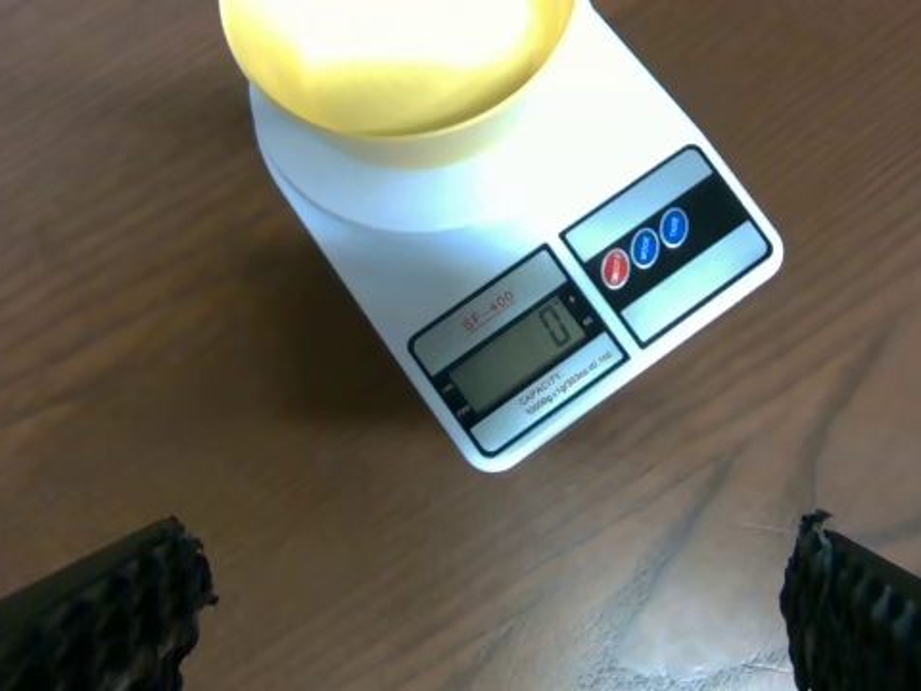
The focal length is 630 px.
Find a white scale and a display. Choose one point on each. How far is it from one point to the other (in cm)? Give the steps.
White scale: pixel (540, 260), depth ≈ 24.2 cm
Display: pixel (543, 336), depth ≈ 24.0 cm
Offset across the image ≈ 3.0 cm
Depth offset = 24.2 − 24.0 = 0.2 cm
Distance = √(offset across the image² + depth offset²) = √(3.0² + 0.2²) = 3.0 cm
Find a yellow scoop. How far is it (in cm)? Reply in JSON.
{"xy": [394, 70], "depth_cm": 23.8}
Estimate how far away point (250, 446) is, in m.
0.255
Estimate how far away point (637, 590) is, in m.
0.238
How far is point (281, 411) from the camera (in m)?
0.257
